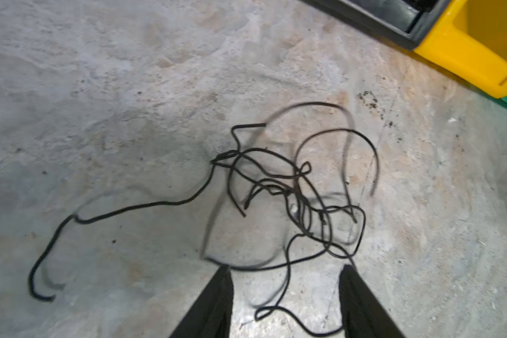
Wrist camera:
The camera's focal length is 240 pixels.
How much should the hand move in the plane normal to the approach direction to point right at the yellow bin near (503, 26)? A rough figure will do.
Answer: 23 centimeters to the right / 7 centimeters up.
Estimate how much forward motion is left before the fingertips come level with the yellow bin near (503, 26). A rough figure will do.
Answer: 21 centimeters.
